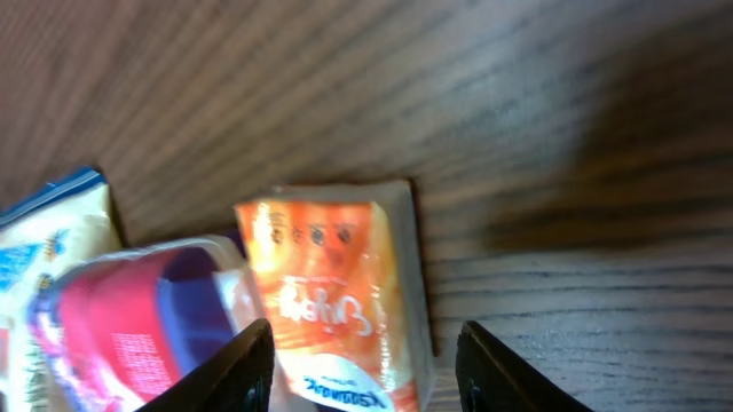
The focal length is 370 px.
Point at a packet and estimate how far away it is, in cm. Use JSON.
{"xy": [329, 235], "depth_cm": 10.1}
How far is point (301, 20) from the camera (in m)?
0.12
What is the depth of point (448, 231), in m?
0.12
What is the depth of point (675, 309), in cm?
9.5
